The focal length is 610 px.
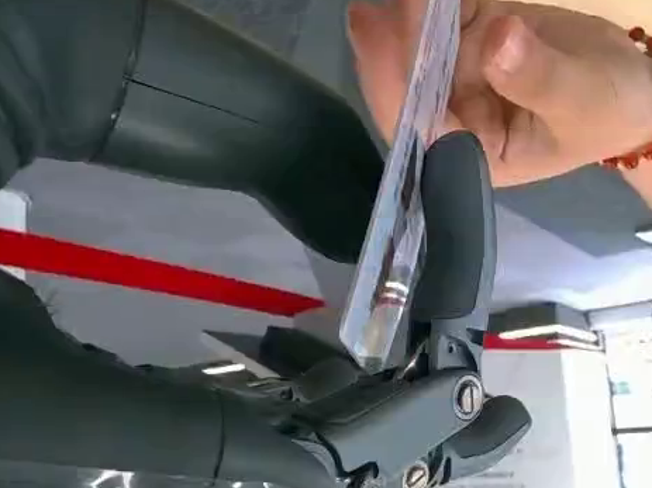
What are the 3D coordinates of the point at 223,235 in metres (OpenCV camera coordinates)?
(-0.529, -0.042, 3.329)

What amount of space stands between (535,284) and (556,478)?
146.9cm

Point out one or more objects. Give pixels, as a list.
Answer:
- thin card [406,165]

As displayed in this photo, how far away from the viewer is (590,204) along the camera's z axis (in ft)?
9.451

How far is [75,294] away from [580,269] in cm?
318.9

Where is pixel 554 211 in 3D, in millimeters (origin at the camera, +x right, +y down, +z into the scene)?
(1150, -165, 2962)

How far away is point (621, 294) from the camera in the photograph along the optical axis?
468.4cm

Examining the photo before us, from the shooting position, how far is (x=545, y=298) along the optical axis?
476.1 centimetres

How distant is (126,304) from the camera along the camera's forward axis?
12.844 ft

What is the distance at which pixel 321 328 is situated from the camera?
1.067 metres

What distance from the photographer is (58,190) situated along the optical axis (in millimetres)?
2760

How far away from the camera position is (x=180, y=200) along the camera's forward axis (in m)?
2.885

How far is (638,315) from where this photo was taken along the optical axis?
4.812 metres
